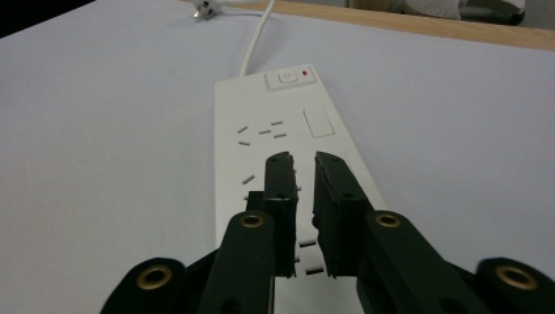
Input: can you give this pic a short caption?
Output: gripper reaching over a white power strip
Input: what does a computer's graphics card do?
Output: it handles drawing the images and video that show up on the screen.
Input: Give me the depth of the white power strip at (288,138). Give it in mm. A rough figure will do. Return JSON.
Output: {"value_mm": 177}
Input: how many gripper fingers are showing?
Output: two
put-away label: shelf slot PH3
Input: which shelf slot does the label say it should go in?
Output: slot PH3
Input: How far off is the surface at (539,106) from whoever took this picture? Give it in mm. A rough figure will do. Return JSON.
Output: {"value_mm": 204}
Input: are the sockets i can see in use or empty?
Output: empty
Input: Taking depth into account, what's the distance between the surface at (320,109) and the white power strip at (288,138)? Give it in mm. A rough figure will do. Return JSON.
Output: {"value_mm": 33}
